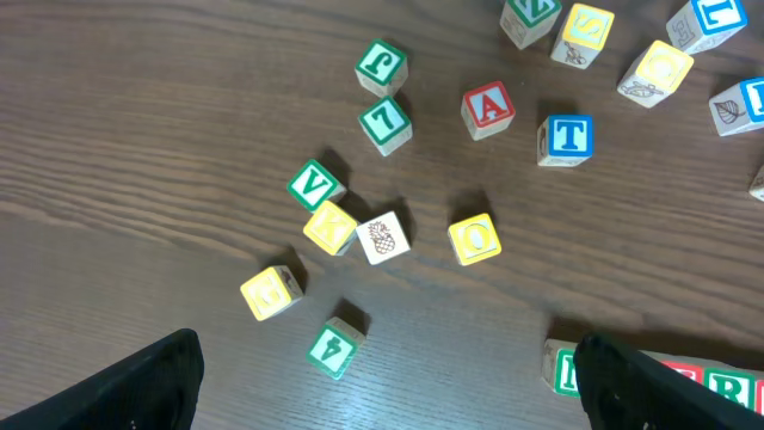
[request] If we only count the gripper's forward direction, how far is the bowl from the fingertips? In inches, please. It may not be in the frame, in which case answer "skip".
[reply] skip
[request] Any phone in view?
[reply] No
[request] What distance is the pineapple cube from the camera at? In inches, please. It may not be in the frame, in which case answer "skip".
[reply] 11 in
